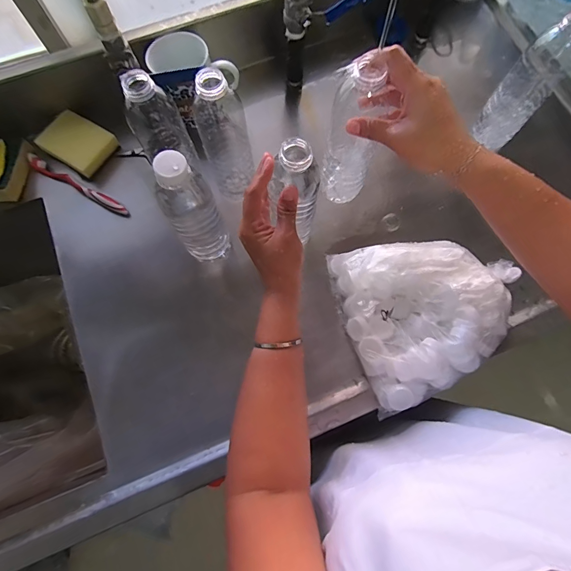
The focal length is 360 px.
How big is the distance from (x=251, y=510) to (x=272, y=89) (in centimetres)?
65.5

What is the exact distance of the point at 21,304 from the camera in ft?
2.354

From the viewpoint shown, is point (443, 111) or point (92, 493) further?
point (92, 493)

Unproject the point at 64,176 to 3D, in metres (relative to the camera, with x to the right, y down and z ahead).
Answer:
(-0.347, -0.171, 0.561)

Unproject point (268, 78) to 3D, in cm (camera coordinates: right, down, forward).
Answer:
(-3.1, -38.1, 65.5)

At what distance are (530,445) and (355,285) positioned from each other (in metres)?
0.252

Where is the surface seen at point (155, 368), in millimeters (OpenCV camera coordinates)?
(-180, 115, 493)

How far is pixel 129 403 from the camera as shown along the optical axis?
0.474 metres

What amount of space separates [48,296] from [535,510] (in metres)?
0.864

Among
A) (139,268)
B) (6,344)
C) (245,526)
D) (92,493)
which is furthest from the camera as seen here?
(6,344)

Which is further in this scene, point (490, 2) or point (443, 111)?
point (490, 2)

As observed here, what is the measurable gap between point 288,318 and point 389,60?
26.8cm

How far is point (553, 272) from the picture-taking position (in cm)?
32.2

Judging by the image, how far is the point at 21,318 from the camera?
720mm

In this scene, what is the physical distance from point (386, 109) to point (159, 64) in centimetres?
35.0

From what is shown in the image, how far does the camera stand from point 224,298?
0.515 metres

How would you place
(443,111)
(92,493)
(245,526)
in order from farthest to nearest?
(92,493) → (443,111) → (245,526)

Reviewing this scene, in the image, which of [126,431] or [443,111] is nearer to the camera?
[443,111]

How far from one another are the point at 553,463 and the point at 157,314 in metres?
0.460

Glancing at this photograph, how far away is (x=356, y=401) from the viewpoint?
475 millimetres

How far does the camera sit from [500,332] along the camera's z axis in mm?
438

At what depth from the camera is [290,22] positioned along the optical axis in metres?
0.503

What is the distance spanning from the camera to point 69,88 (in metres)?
0.569
